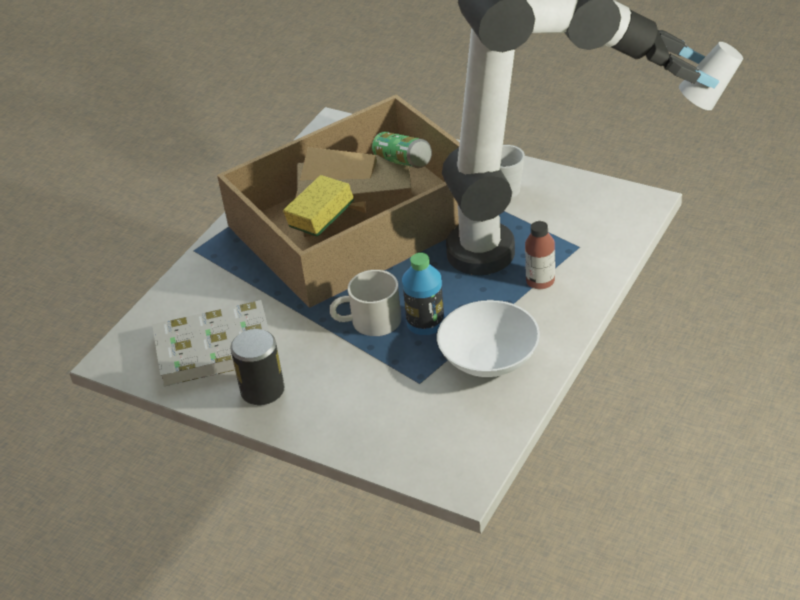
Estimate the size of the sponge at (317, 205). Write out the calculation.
Physical size: about 11.7 cm
Endpoints: (295, 228), (341, 182)
Size in the image = sqrt((341 - 295)^2 + (228 - 182)^2) = 65 px
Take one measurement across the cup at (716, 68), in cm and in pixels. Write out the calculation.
Physical size: about 10.9 cm
Endpoints: (692, 101), (732, 48)
Size in the image = sqrt((732 - 692)^2 + (101 - 48)^2) = 66 px
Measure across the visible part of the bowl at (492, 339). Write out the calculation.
Physical size: about 16.5 cm
Endpoints: (438, 339), (538, 339)
Size in the image = 538 - 438 = 100 px
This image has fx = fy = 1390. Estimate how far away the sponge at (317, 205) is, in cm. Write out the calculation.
Distance = focal length * physical size / size in the image = 1390 * 11.7 / 65 = 250.2 cm
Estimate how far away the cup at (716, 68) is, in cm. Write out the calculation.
Distance = focal length * physical size / size in the image = 1390 * 10.9 / 66 = 229.6 cm
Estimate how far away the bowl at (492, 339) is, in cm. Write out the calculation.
Distance = focal length * physical size / size in the image = 1390 * 16.5 / 100 = 229.3 cm
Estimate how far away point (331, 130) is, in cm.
264.2
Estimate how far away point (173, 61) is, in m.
4.789
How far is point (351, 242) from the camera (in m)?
2.410
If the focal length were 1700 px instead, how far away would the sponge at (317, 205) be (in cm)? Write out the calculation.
Distance = focal length * physical size / size in the image = 1700 * 11.7 / 65 = 306.0 cm
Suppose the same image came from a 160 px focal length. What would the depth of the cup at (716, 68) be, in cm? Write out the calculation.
Distance = focal length * physical size / size in the image = 160 * 10.9 / 66 = 26.4 cm
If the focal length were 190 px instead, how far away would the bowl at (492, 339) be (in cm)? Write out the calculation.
Distance = focal length * physical size / size in the image = 190 * 16.5 / 100 = 31.4 cm
